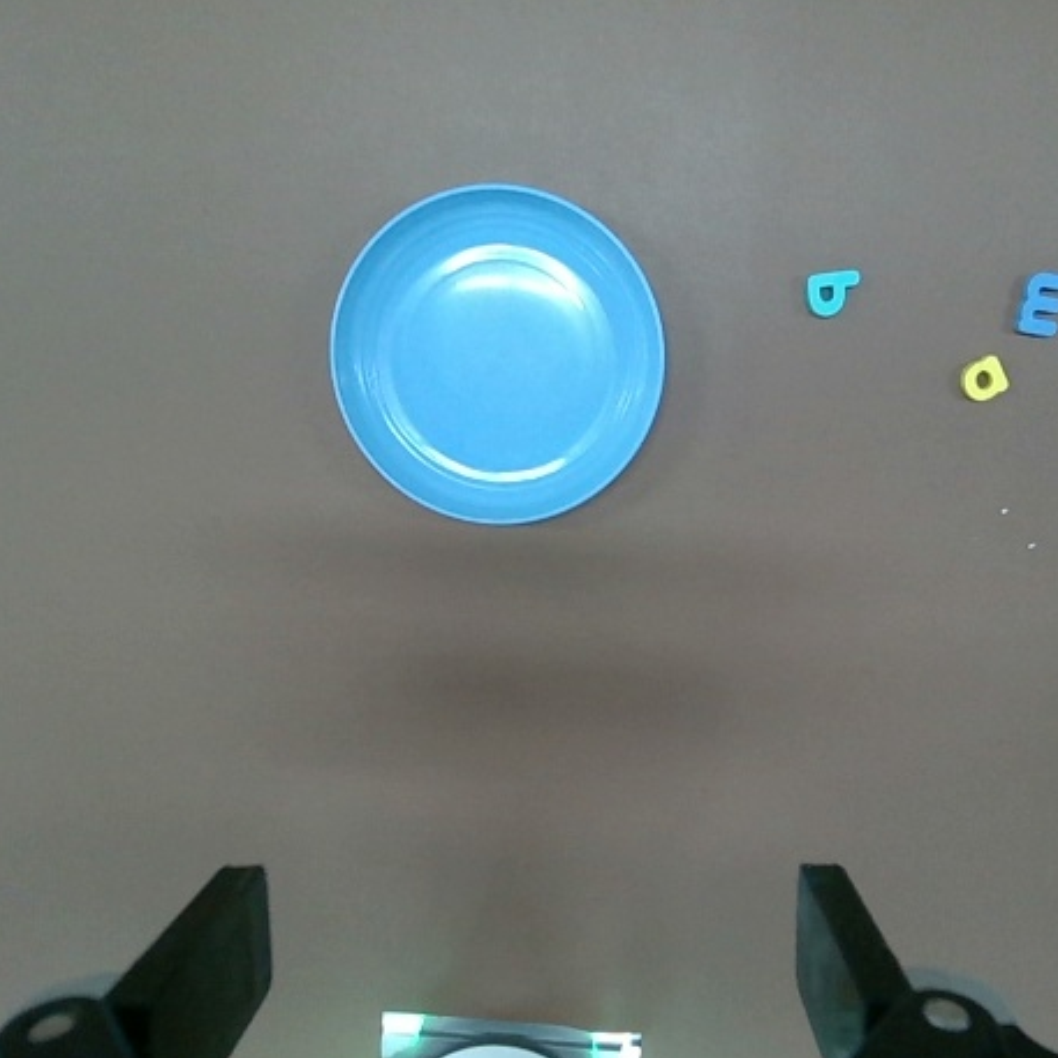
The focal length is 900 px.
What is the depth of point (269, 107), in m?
0.52
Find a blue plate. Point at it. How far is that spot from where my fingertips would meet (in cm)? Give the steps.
Where the fingertips would meet: at (536, 884), depth ≈ 16.4 cm
Blue plate: at (496, 316), depth ≈ 54.1 cm
Forward = object depth − fingertip depth = 54.1 − 16.4 = 37.7 cm
Right of the fingertips ≈ -4.8 cm
Down from the fingertips ≈ -20.0 cm
Total distance = √(forward² + right² + down²) = √(37.7² + (-4.8)² + (-20.0)²) = 42.9 cm
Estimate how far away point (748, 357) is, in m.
0.56
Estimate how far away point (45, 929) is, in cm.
64.9
